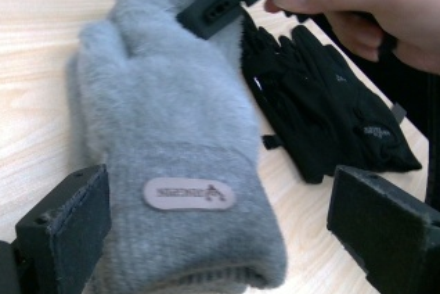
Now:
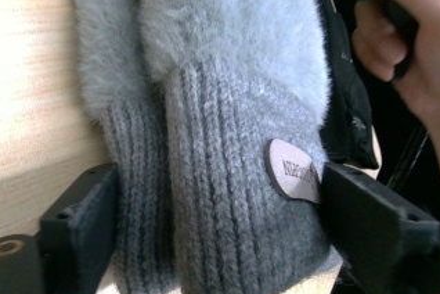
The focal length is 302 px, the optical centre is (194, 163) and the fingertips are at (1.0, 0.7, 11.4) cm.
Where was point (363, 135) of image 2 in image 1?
[387, 140]
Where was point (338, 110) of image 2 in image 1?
[341, 127]
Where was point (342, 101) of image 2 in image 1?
[345, 118]
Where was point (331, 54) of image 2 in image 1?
[324, 81]
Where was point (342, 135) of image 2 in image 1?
[348, 147]
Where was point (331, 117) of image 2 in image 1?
[334, 134]
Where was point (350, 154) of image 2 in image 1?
[367, 163]
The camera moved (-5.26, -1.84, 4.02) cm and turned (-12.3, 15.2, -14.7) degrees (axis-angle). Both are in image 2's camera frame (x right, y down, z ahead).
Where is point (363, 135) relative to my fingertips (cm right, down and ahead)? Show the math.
In image 1: (387, 140)
Lens distortion: small
Without the rotation = (387, 140) rotated by (12.3, -15.2, 14.7) degrees = (299, 116)
Shift in x = 299 - 363 = -64 px
Pixels from centre = 299 - 194 = 105 px
Depth = (focal length * move right - pixels from centre * move ahead) / shift = (302 * (-5.26) - 105 * 4.02) / (-64) = (-1588.52 - 422.1) / (-64) = -2010.62 / (-64) = 31.4 cm
Right of the camera ≈ 17.8 cm
Down from the camera ≈ -3.0 cm
Offset = (right, down, depth) - fingertips = (17.8, -3.0, 31.4) - (1.0, 0.7, 11.4) = (16.8, -3.7, 20.0) cm
Between the fingers? no
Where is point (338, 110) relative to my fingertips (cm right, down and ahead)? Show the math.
In image 1: (341, 127)
Lens distortion: small
Without the rotation = (341, 127) rotated by (12.3, -15.2, 14.7) degrees = (267, 93)
Shift in x = 267 - 338 = -71 px
Pixels from centre = 267 - 194 = 73 px
Depth = (focal length * move right - pixels from centre * move ahead) / shift = (302 * (-5.26) - 73 * 4.02) / (-71) = (-1588.52 - 293.46) / (-71) = -1881.98 / (-71) = 26.5 cm
Right of the camera ≈ 12.8 cm
Down from the camera ≈ -4.7 cm
Offset = (right, down, depth) - fingertips = (12.8, -4.7, 26.5) - (1.0, 0.7, 11.4) = (11.8, -5.4, 15.1) cm
Between the fingers? no
